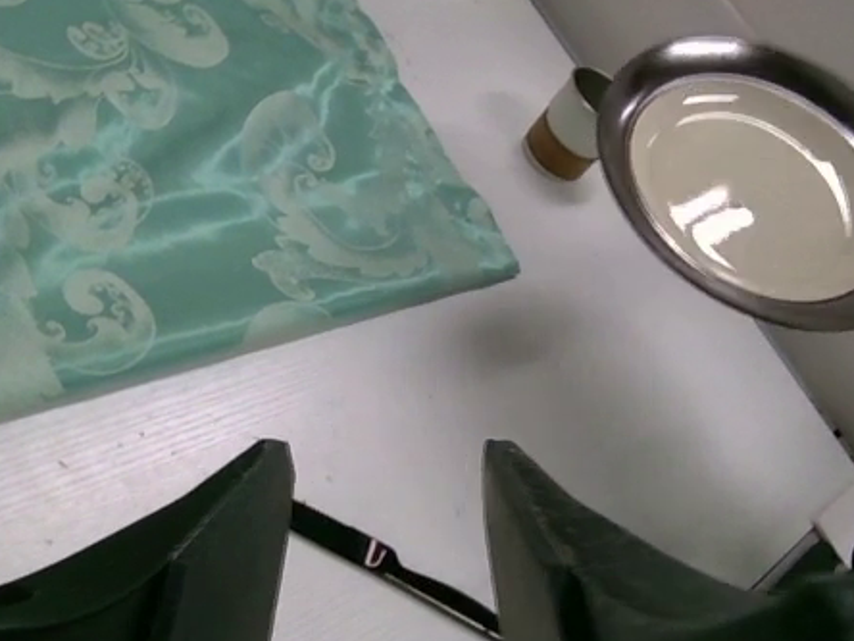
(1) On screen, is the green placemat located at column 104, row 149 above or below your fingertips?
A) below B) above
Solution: B
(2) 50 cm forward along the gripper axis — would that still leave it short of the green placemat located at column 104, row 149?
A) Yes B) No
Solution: B
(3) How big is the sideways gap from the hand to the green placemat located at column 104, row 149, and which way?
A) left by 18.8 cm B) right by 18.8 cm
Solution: A
